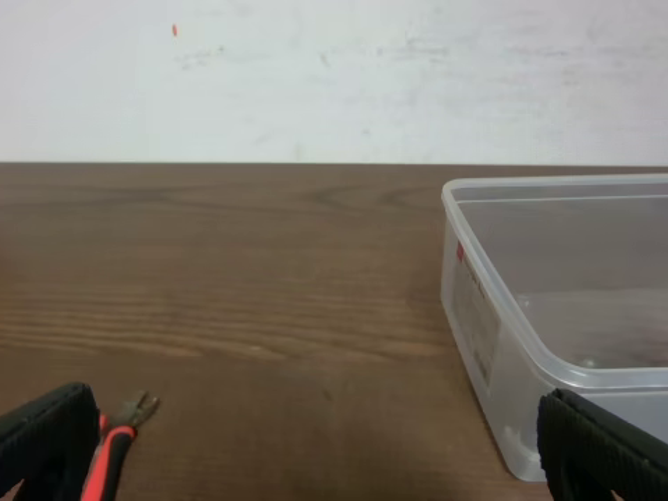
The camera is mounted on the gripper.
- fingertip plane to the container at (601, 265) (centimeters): 25.7
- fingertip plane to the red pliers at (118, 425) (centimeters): 12.4
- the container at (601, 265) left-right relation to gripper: right
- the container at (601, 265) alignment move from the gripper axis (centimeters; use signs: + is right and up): (23.3, -10.1)
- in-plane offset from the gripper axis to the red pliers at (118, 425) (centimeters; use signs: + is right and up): (-11.9, -13.9)
